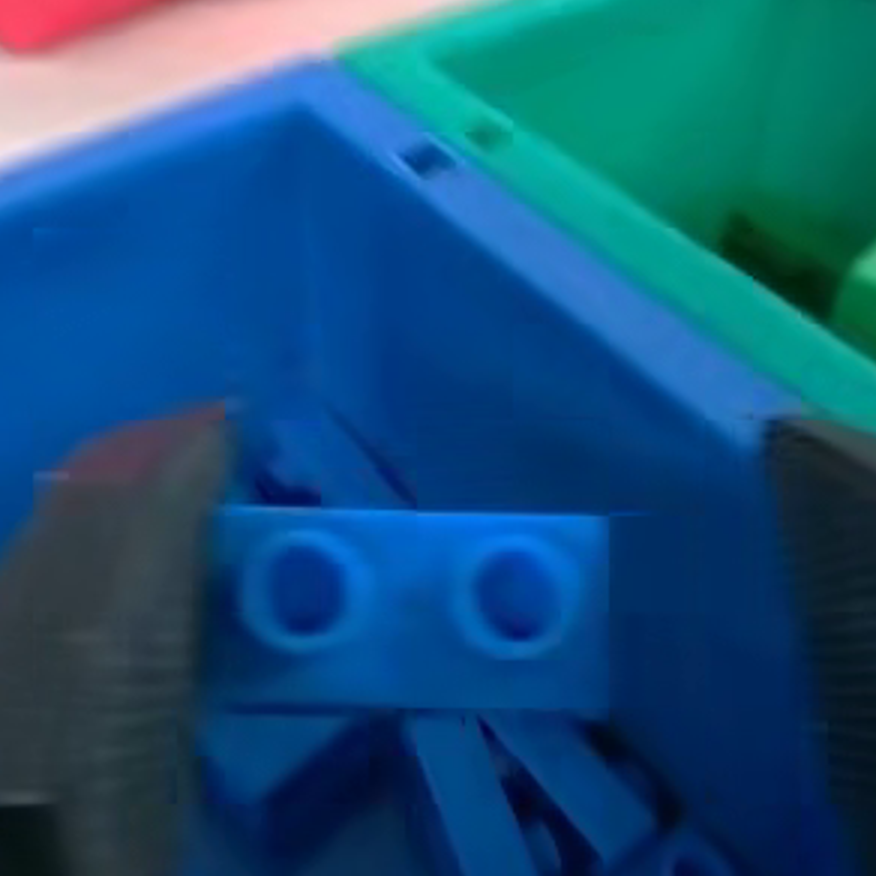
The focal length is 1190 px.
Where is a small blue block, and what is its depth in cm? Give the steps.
Pixel: (403, 607)
Opposite edges: (215, 609), (611, 615)
Apparent span = sqrt((611 - 215)**2 + (615 - 609)**2) = 396 px
True span ~ 3.3 cm
Depth = focal length * true span / apparent span = 1190 * 3.3 / 396 = 9.9 cm
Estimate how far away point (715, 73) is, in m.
0.235
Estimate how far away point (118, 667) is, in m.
0.067
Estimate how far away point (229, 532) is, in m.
0.095
